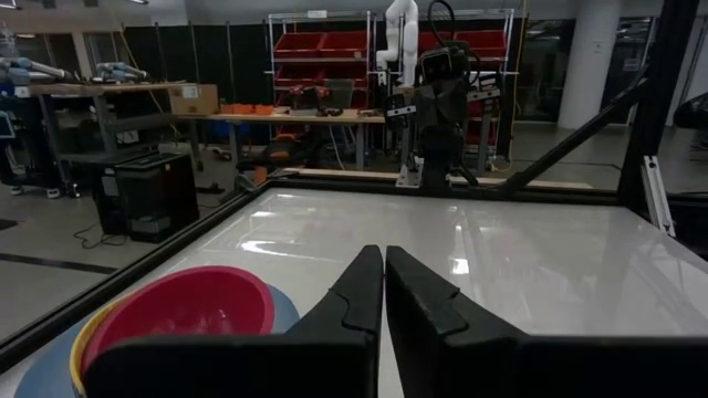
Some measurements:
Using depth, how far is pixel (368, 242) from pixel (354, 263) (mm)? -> ~466 millimetres
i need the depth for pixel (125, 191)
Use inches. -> ~94.9 inches
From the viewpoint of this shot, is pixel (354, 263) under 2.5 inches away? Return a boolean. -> False
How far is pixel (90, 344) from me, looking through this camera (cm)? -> ~23.1 centimetres
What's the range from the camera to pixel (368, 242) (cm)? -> ~55.3 centimetres
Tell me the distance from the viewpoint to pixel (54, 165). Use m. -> ~3.281 metres
